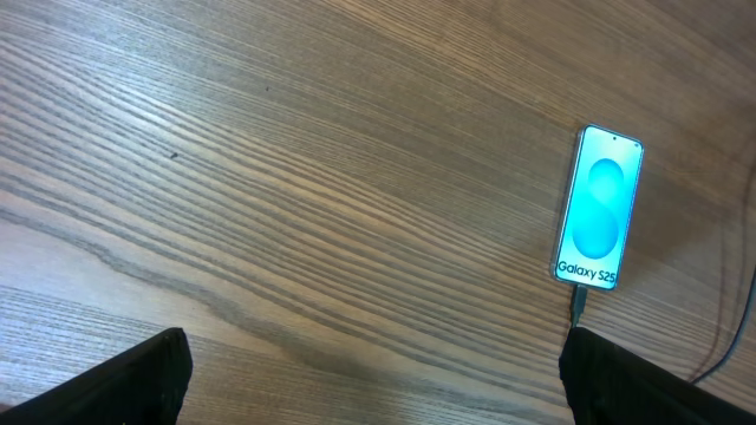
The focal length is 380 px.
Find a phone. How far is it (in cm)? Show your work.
Position in the image: (610, 152)
Edge pixels: (583, 284), (613, 132)
Size in pixels = √((613 − 583)² + (284 − 132)²) = 155 px
Real size ≈ 14.4 cm
Depth = focal length × real size ÷ size in pixels = 380 × 14.4 ÷ 155 = 35.3 cm
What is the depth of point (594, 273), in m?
0.350
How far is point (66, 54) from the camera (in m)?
0.259
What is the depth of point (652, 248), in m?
0.377
